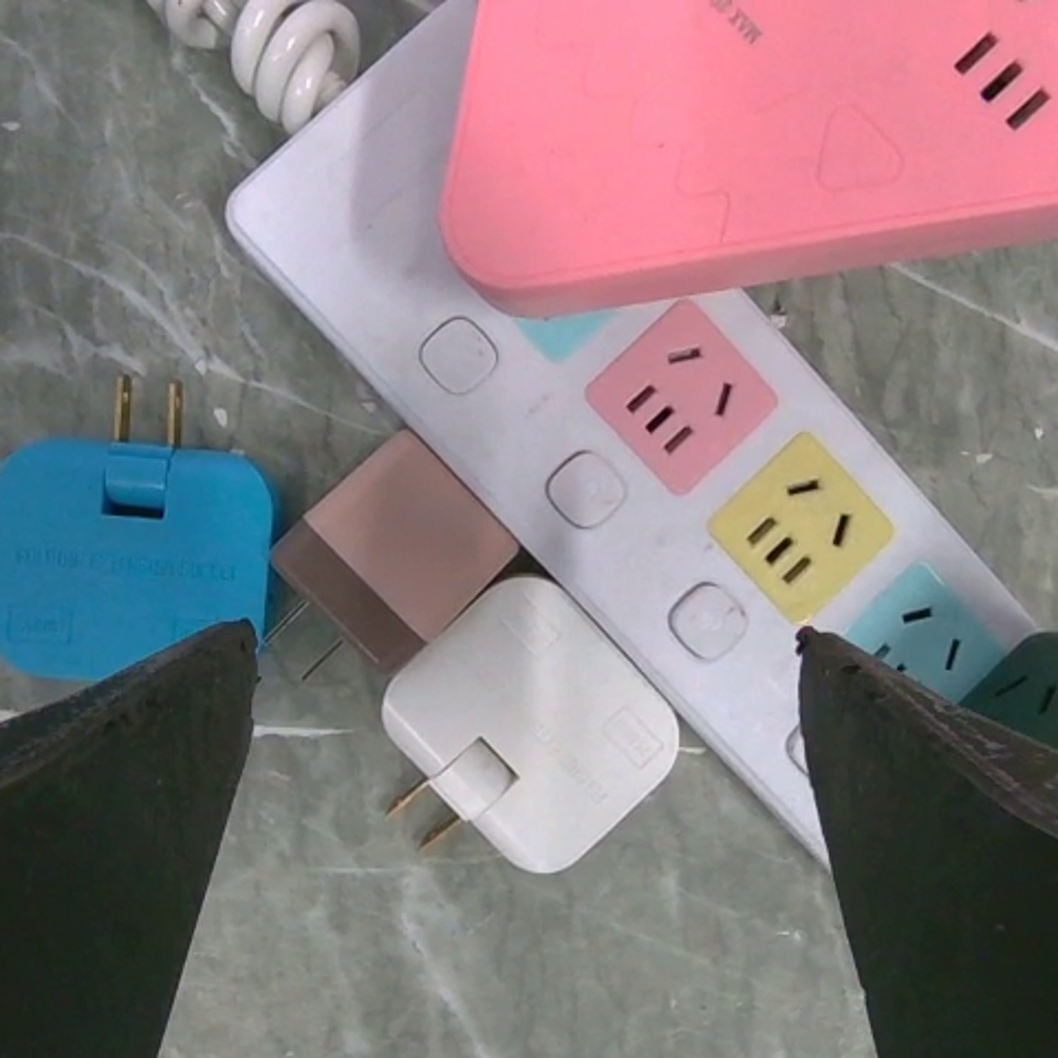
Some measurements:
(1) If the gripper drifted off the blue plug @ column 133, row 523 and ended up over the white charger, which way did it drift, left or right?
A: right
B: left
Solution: A: right
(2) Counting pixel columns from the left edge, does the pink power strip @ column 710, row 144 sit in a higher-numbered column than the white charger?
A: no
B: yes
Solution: B: yes
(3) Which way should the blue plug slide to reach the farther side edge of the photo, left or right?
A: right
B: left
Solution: A: right
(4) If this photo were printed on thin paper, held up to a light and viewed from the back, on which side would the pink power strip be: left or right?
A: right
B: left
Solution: B: left
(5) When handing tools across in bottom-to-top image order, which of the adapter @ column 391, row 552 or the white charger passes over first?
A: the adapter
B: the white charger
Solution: B: the white charger
